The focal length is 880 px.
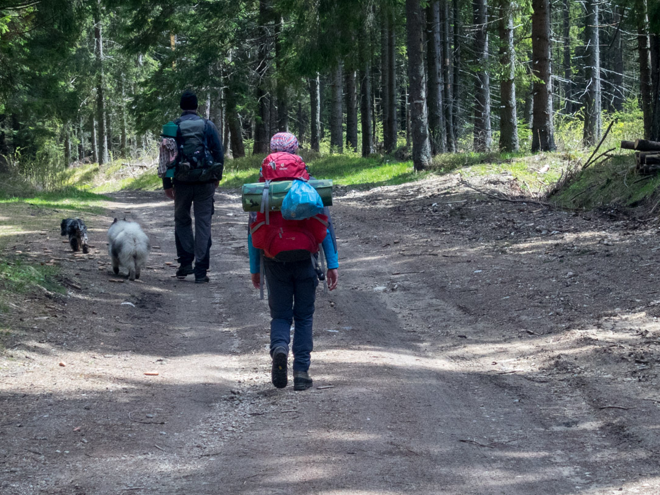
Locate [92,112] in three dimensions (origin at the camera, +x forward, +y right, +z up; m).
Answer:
(56.07, -14.85, 8.46)

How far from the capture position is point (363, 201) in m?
22.5

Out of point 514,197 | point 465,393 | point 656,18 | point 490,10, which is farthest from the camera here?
point 490,10

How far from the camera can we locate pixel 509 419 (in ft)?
20.8

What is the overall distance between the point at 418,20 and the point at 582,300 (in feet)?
56.9

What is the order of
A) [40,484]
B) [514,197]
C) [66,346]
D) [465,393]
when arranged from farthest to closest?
[514,197] → [66,346] → [465,393] → [40,484]

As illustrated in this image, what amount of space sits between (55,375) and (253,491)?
11.3ft

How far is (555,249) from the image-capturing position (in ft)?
42.9

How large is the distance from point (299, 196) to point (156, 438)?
2047 millimetres

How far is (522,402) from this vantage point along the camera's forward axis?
22.2 feet

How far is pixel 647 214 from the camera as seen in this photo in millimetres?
14764

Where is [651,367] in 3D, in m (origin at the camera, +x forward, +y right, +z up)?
(7.41, 2.75, -1.03)

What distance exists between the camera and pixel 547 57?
82.0 feet

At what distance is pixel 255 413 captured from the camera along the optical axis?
6659mm

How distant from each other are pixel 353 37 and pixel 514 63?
5.64 m

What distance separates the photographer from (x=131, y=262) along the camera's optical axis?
39.7 ft

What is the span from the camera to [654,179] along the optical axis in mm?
15789

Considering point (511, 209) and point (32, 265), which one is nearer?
point (32, 265)

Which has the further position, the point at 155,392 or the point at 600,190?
the point at 600,190

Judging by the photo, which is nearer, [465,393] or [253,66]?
[465,393]

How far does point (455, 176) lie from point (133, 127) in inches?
975

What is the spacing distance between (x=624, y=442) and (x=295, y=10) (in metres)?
24.7

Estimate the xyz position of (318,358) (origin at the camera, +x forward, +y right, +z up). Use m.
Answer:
(8.15, -0.10, -1.03)
